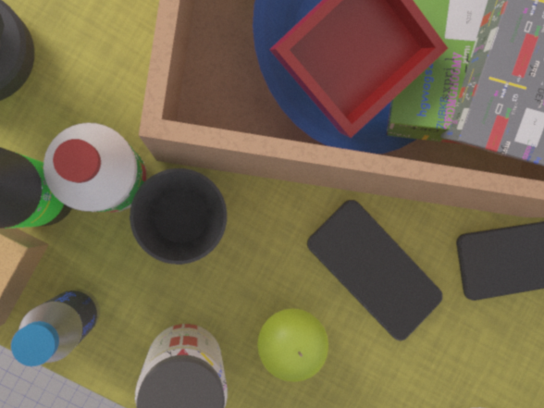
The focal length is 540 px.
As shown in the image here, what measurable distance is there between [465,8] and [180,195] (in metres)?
0.311

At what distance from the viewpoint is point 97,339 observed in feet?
1.736

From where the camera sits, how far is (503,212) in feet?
1.870

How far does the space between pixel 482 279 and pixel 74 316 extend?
1.336 feet

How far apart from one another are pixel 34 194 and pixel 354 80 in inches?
10.61

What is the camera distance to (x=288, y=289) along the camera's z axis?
55.6 cm

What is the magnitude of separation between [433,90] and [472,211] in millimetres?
181

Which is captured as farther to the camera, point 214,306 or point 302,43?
point 214,306

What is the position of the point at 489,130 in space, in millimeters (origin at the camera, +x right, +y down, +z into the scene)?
(165, -55, 411)

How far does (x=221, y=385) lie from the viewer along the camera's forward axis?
16.47 inches

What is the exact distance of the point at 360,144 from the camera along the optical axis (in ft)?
1.679

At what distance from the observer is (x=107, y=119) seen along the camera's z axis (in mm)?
536

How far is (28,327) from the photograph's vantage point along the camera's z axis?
0.390 metres

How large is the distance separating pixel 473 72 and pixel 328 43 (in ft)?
0.386

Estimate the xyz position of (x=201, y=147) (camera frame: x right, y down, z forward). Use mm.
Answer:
(-51, -41, 390)

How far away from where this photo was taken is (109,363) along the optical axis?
20.87 inches

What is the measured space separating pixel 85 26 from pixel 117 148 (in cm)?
19.2

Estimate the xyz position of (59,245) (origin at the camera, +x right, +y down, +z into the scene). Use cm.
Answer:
(-20.6, 4.0, 52.6)

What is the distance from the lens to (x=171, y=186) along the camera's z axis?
0.517 metres
